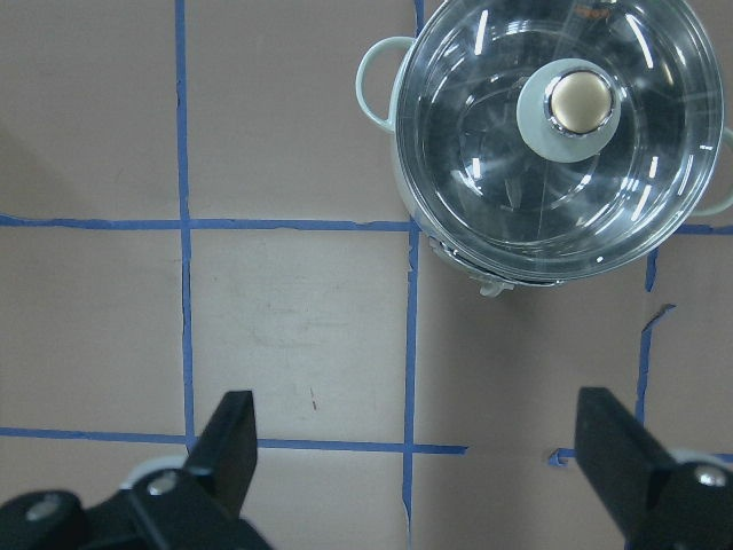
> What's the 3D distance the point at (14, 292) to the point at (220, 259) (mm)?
Around 232 millimeters, point to point.
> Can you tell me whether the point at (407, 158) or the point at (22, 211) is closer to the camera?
the point at (407, 158)
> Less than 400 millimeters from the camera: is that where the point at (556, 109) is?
yes
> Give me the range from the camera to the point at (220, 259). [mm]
Its depth is about 561 millimeters.
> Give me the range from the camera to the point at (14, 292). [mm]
Approximately 577 millimeters.
